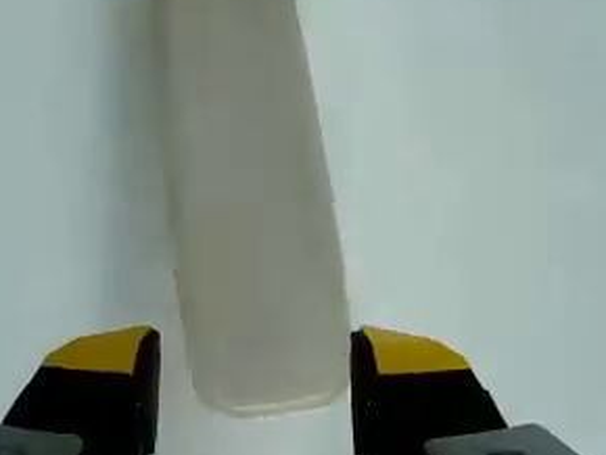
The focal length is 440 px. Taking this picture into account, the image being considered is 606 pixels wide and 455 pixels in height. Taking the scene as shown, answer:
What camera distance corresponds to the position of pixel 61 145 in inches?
6.44

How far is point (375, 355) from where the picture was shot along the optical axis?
0.096m

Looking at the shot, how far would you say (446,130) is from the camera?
0.181 meters

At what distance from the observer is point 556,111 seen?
189 millimetres

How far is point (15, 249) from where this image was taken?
0.160 metres

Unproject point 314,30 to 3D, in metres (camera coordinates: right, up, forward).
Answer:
(0.006, 0.085, 0.177)

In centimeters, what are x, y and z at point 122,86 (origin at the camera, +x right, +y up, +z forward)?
(-7.6, 5.8, 16.7)

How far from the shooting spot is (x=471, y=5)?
0.609 ft

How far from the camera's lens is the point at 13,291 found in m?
0.159

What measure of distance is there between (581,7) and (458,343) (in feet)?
0.642

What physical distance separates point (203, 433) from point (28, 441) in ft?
0.393

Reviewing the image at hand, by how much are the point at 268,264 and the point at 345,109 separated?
0.079m

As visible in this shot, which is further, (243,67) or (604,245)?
(604,245)

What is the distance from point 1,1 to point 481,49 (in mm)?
241

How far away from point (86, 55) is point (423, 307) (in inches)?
7.12

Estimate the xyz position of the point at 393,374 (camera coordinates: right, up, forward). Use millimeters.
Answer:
(20, -32, 90)

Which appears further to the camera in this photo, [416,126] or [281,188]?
[416,126]

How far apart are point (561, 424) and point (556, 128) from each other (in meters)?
0.152

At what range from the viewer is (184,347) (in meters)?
0.164

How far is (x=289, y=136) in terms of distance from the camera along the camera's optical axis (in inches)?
5.33

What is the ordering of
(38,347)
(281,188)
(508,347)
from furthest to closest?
(508,347), (38,347), (281,188)

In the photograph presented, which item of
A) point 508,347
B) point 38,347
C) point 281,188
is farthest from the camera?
point 508,347

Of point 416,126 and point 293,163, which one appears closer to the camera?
point 293,163
